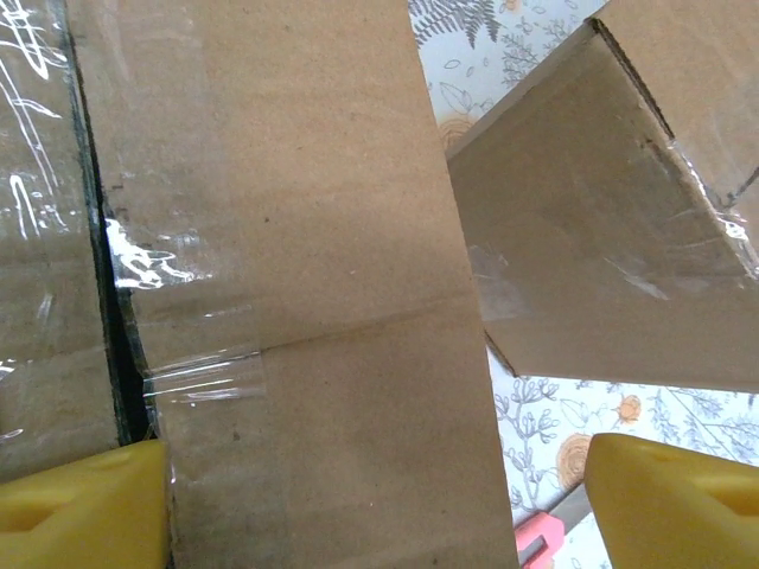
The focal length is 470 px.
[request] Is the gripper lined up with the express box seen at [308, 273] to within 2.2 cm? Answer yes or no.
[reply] no
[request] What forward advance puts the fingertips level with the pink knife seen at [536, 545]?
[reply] Around 118 mm to go.
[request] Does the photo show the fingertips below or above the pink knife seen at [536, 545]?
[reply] In the photo, the fingertips are above the pink knife seen at [536, 545].
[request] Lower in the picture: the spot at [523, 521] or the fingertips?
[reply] In the picture, the spot at [523, 521] appears lower than the fingertips.
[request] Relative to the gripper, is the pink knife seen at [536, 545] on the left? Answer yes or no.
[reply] no
